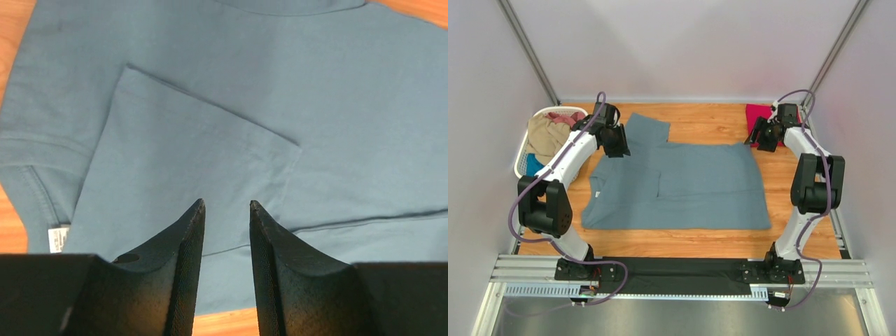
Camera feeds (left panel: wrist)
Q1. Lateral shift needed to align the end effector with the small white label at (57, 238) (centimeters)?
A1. left: 15.9 centimeters

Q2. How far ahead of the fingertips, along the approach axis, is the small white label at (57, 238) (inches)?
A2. 1.3 inches

